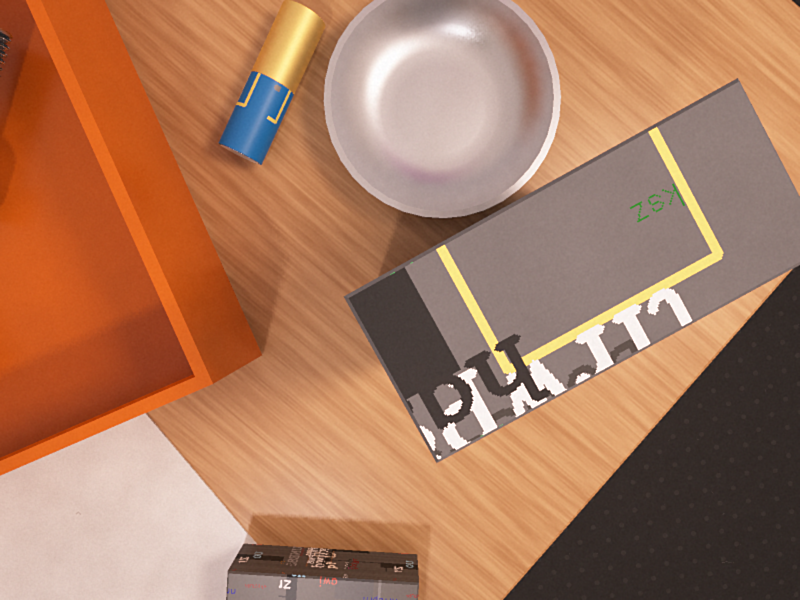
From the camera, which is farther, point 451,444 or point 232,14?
point 232,14

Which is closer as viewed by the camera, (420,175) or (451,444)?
(451,444)

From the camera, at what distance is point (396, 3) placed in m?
0.26

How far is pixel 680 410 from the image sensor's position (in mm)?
1089

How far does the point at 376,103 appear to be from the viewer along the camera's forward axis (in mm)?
275

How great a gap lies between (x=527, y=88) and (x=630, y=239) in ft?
0.56

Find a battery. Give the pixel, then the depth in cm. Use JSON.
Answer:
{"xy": [272, 82], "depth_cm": 25.9}

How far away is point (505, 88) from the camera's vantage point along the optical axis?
0.27m

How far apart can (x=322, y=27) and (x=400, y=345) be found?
19.9 centimetres

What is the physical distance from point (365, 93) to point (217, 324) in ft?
0.41

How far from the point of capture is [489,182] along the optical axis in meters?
0.27

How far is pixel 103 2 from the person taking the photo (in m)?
0.27

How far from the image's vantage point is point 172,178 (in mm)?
263

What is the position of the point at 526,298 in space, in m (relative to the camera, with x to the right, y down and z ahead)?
(0.026, 0.000, 0.121)

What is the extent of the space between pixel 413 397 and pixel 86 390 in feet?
0.73

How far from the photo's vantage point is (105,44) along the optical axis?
0.25m

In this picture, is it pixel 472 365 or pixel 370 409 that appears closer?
pixel 472 365

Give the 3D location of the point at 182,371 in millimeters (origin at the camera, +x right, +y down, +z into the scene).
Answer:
(-103, 34, 281)
